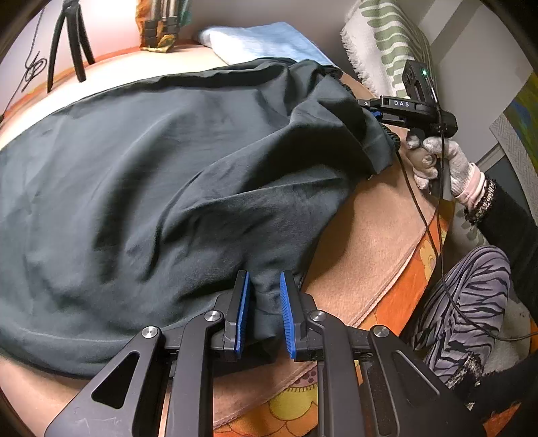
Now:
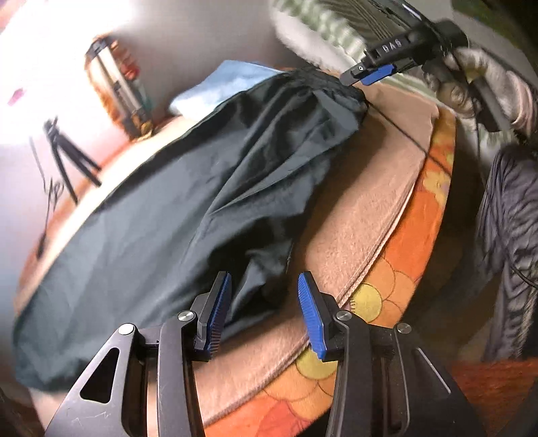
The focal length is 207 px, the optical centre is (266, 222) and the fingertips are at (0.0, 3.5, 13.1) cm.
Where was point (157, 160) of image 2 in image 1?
[158, 84]
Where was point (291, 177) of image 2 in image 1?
[316, 186]
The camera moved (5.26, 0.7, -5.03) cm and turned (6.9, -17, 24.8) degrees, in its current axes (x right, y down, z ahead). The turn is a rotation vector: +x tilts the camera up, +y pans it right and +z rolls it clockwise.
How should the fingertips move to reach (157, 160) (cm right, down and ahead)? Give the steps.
Same point in image 1: (158, 84)
Lens distortion: too large to triangulate
Depth by eye: about 26.5 cm
Right of the camera: about -16.2 cm
Down from the camera: about -9.1 cm
Offset = (right, down, depth) - fingertips = (-16.2, -9.1, 26.5) - (0.0, 3.5, 13.1) = (-16.2, -12.6, 13.4) cm
Between the fingers? no
